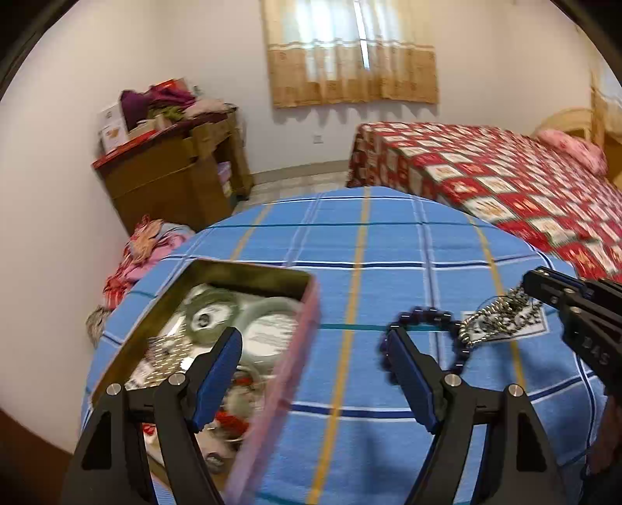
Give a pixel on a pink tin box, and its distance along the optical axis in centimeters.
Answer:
(272, 392), 12.8 centimeters

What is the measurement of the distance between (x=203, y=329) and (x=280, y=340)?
0.07 m

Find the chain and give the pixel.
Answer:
(502,315)

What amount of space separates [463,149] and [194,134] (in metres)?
1.10

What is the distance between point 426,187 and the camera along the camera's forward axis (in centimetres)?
55.1

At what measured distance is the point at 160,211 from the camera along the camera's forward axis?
3.433ft

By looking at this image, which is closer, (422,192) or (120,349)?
(120,349)

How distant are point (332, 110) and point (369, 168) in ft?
3.64

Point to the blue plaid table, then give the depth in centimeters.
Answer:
(369, 249), 27.5 centimeters

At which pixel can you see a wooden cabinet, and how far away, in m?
[175,175], 0.939 m

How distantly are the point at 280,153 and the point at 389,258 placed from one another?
82.60 inches

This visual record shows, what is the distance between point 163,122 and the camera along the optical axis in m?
0.89

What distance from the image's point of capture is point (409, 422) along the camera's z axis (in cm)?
13.4

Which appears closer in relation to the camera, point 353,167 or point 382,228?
point 382,228

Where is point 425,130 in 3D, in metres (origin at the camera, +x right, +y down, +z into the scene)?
(0.520, -0.642, 0.893)

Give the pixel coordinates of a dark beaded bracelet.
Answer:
[428, 315]

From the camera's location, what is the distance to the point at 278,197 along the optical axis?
1885 millimetres

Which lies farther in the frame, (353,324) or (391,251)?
(391,251)

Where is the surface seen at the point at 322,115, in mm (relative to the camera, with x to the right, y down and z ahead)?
(73, -1342, 1801)

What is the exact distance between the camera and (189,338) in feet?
0.68

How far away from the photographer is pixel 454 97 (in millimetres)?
1571

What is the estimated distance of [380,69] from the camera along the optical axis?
1.42 metres

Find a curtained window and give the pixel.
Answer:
(350,51)
